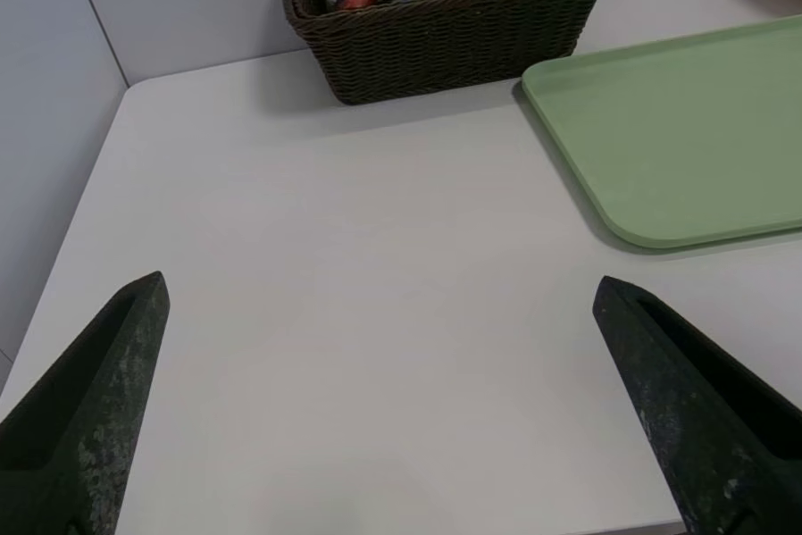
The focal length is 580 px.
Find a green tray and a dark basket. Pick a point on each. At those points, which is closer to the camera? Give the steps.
Green tray: at (732, 132), depth ≈ 44.7 cm
Dark basket: at (396, 49), depth ≈ 51.6 cm
Depths: 44.7 < 51.6
Closer to the camera: green tray
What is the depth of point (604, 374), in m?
0.32
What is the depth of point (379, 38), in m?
0.50
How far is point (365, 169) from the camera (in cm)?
49.5
